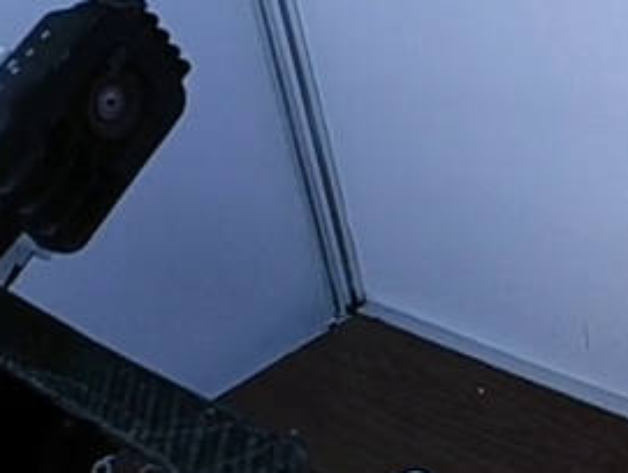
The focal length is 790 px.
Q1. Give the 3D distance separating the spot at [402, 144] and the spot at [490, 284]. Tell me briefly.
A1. Roughly 14.9 cm.

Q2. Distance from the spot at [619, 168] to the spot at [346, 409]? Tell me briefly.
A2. About 30.8 cm, straight-line.

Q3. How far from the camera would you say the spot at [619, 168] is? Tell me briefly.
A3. Approximately 53.3 cm.

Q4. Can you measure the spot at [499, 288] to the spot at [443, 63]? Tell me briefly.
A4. About 20.5 cm.

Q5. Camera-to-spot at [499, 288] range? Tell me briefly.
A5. Estimated at 68.9 cm.

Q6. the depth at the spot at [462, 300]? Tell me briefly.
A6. Looks like 73.8 cm.

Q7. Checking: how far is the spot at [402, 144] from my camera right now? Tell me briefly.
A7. Roughly 71.4 cm.

